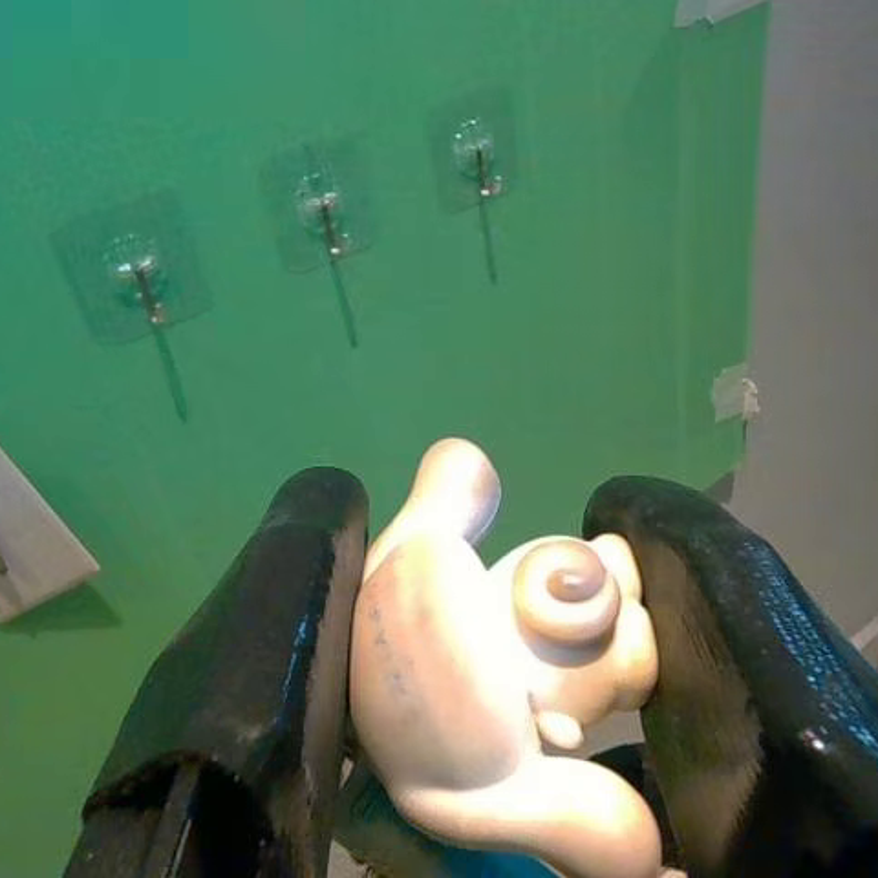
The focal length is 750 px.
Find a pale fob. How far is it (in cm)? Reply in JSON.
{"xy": [469, 672], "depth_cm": 7.1}
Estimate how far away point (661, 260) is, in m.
0.486
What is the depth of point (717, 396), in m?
0.576
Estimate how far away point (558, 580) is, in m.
0.077
